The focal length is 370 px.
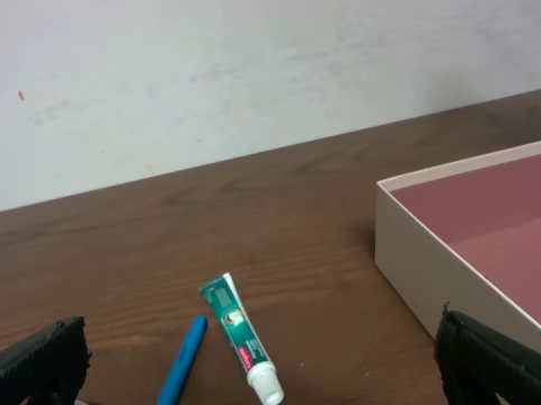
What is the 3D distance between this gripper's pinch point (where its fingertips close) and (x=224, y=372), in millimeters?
208

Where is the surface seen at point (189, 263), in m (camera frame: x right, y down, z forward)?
(-0.089, 0.067, 0.398)

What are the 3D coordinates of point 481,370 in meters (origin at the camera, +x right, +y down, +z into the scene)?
(0.043, 0.034, 0.076)

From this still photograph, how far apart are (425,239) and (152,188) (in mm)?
433

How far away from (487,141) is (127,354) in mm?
552

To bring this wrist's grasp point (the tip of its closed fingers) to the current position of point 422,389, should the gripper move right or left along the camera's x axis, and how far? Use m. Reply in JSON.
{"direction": "right", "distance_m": 0.107}

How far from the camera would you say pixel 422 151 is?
1.813 feet

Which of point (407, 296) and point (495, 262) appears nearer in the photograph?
point (407, 296)

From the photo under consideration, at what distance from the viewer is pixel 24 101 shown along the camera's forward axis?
506 mm

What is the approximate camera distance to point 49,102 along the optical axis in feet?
1.688

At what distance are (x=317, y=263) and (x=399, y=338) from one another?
0.109m

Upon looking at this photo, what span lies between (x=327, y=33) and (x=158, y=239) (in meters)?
0.396

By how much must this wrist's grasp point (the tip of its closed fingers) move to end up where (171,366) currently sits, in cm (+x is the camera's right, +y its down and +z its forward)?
(-7.4, 9.7, 19.3)

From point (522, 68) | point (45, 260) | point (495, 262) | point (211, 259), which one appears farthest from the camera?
point (522, 68)

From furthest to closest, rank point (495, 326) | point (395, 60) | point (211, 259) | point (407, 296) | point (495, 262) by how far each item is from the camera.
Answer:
point (395, 60) → point (211, 259) → point (495, 262) → point (407, 296) → point (495, 326)

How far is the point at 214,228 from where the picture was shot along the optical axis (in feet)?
1.477

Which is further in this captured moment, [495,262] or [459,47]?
[459,47]

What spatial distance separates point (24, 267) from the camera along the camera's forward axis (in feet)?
1.418

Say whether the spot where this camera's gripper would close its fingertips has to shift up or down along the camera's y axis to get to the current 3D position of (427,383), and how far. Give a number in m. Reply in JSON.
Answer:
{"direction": "down", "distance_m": 0.089}

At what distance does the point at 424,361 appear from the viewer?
0.265m

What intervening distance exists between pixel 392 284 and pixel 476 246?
0.334 feet

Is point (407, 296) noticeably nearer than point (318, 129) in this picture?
Yes

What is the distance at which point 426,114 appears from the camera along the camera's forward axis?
0.674 m

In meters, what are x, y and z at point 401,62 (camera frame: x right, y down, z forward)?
(0.216, -0.232, 0.614)

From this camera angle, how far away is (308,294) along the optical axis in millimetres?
337

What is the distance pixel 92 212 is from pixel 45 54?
22.7cm

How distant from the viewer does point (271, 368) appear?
0.251 metres
